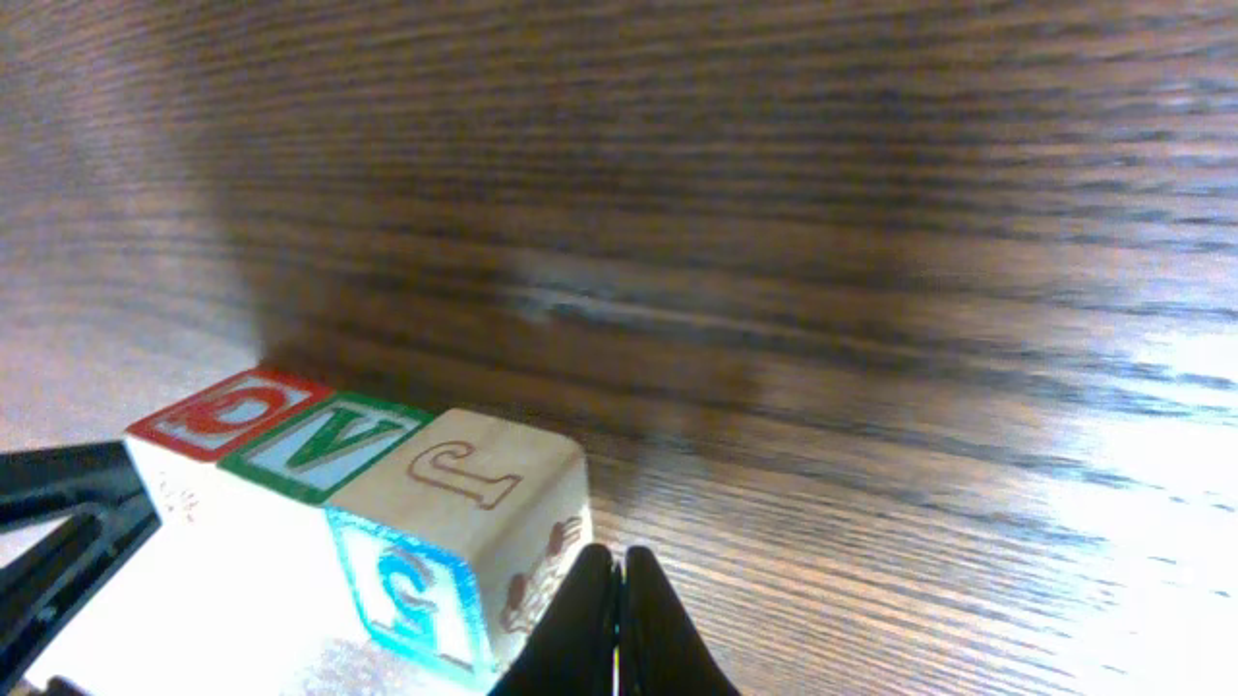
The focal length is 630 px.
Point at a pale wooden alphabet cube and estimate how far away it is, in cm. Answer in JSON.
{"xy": [461, 528], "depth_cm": 9.0}
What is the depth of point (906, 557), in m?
0.087
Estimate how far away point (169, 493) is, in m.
0.122
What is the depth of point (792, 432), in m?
0.087
